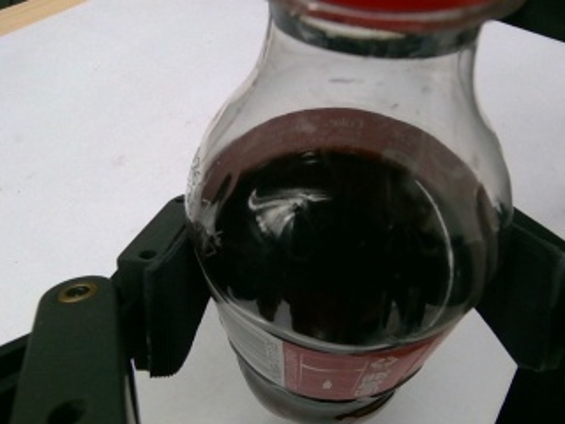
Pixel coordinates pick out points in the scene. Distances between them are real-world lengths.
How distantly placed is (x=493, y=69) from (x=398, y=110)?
1.175ft

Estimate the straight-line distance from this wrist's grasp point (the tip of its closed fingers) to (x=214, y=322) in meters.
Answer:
0.121

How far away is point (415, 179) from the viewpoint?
0.067 meters

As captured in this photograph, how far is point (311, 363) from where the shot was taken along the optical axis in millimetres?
78

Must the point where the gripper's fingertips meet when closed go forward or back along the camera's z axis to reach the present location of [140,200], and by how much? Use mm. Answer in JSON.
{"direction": "forward", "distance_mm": 145}

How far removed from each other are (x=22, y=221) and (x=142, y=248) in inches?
8.29

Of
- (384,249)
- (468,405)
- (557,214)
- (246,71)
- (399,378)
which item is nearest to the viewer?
(384,249)

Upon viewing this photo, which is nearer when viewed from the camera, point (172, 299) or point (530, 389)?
point (172, 299)

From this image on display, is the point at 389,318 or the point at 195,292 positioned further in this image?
the point at 195,292

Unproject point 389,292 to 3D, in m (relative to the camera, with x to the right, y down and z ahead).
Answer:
(0.020, 0.015, 0.070)

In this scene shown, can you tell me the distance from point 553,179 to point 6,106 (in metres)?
0.422

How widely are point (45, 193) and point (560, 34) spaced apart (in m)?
0.543

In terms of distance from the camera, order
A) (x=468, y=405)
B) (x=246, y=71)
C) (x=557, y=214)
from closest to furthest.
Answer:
(x=468, y=405)
(x=557, y=214)
(x=246, y=71)

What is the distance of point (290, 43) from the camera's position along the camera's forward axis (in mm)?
60

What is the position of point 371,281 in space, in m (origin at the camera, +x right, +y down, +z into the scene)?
(0.016, 0.013, 0.069)

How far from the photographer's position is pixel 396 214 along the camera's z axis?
6.8 cm

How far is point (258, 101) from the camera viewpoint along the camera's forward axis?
0.071 m

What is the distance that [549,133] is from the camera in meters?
0.298

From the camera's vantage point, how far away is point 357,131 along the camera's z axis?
6.6 centimetres

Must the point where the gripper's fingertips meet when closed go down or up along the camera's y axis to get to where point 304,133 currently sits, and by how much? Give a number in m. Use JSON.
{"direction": "up", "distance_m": 0.021}

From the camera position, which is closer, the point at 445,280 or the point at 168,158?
the point at 445,280

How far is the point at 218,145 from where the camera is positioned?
78mm

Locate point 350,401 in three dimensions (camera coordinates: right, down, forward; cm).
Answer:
(1.7, 4.8, 9.5)

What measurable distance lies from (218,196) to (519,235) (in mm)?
67

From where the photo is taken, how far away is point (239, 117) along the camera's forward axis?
7.5 centimetres

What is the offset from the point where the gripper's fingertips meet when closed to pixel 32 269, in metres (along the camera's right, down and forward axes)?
(-0.160, 0.026, 0.114)

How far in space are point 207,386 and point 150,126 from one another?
198 mm
